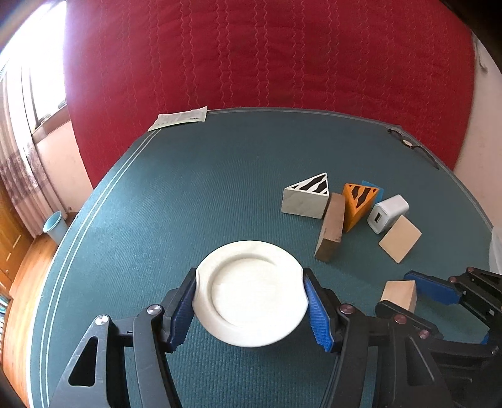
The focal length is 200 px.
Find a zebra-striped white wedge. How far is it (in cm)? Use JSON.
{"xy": [306, 198], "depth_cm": 17.0}
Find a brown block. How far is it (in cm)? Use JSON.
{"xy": [329, 229], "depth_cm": 14.1}
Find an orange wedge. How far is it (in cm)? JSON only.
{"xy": [358, 204], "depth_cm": 15.6}
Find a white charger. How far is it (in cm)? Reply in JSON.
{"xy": [387, 213], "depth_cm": 15.1}
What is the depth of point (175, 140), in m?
0.331
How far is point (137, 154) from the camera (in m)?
0.305
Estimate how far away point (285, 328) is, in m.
0.087
